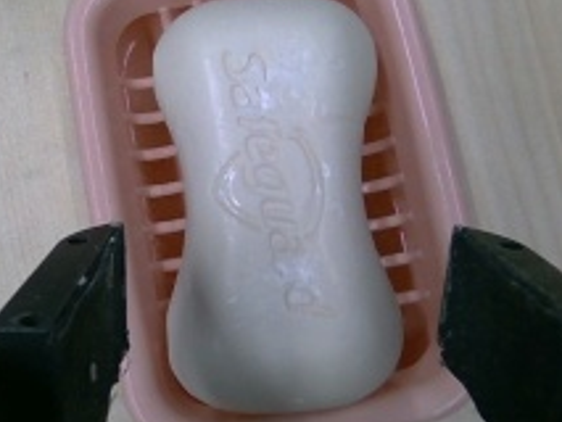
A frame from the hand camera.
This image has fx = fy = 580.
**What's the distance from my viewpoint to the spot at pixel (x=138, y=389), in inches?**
5.0

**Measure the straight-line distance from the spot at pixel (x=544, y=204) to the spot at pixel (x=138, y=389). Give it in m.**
0.124

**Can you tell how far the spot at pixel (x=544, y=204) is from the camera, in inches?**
6.8

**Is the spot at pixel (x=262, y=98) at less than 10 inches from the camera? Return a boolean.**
true

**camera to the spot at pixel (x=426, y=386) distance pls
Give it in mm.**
131

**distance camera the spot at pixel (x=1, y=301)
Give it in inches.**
6.2

